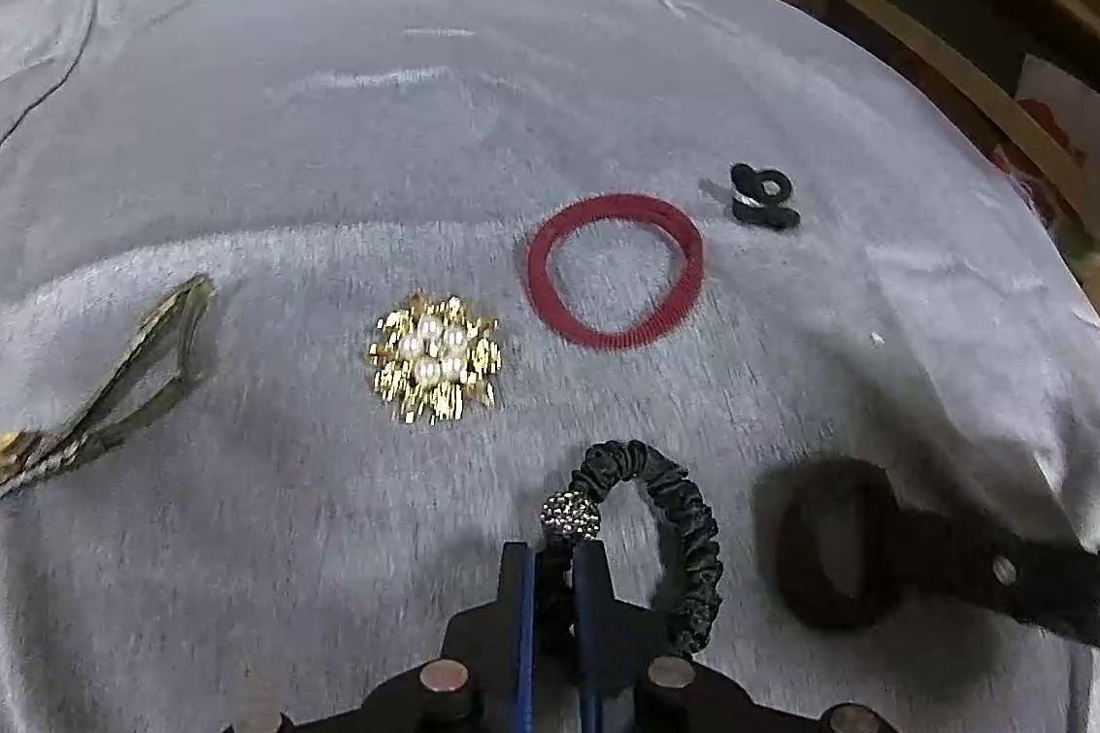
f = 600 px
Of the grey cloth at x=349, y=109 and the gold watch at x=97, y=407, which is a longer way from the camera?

grey cloth

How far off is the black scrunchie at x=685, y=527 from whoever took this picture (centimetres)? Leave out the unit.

14.1

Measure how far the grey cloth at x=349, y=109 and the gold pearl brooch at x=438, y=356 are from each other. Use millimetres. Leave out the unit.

145

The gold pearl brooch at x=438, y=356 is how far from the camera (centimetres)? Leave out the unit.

15.4

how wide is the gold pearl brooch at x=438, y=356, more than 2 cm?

Yes

